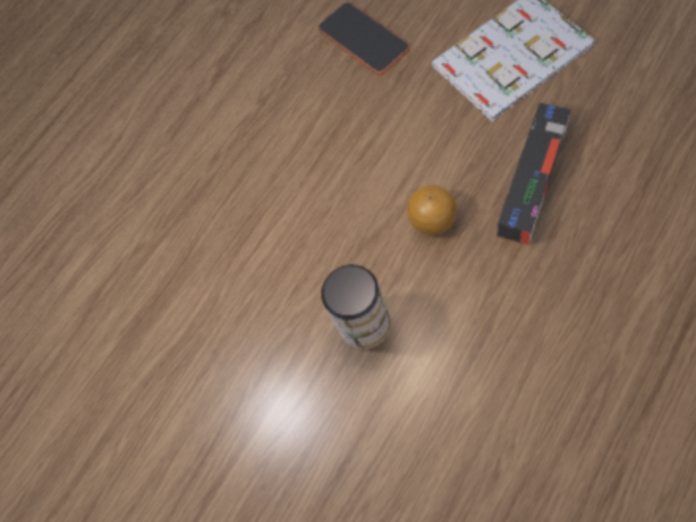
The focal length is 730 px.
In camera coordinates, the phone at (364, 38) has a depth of 109 cm.
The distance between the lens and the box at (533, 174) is 92 cm.
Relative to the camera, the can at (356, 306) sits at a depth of 81 cm.
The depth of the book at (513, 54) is 104 cm.
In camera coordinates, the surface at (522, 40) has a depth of 104 cm.
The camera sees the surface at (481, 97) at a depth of 102 cm.
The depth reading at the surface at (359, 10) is 112 cm.
